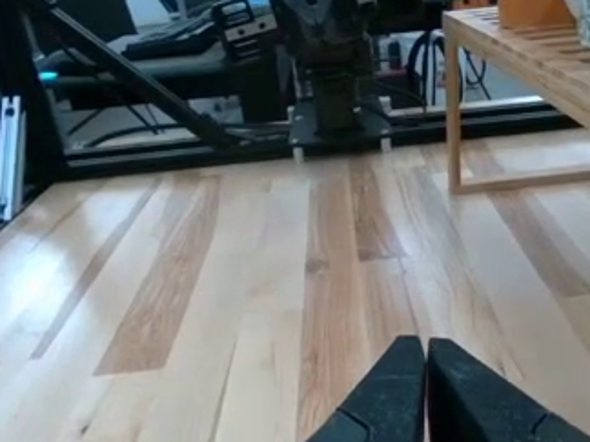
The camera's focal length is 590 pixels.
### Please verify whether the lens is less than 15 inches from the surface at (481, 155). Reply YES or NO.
NO.

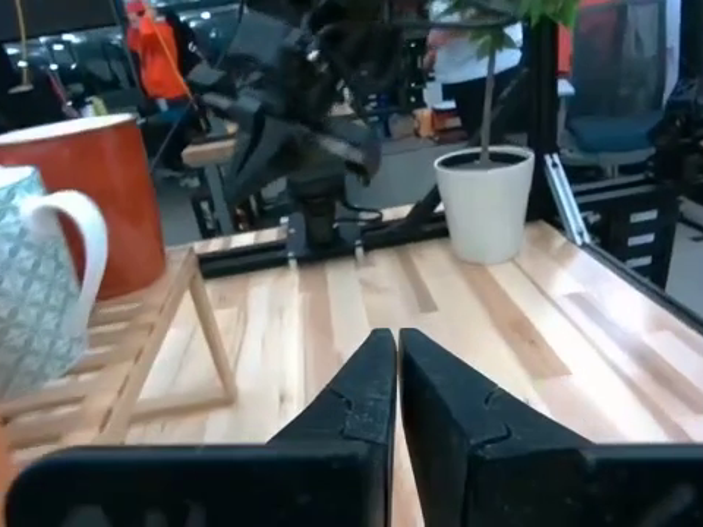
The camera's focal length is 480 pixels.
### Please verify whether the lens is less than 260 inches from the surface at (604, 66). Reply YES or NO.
YES.

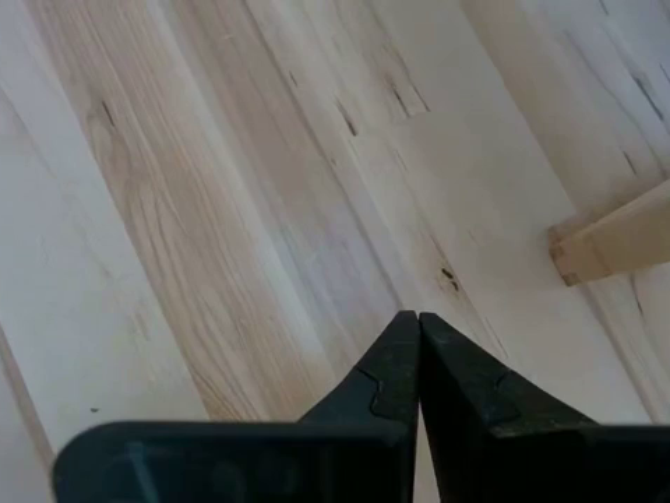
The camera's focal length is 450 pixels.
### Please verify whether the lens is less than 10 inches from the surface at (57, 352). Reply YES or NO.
YES.

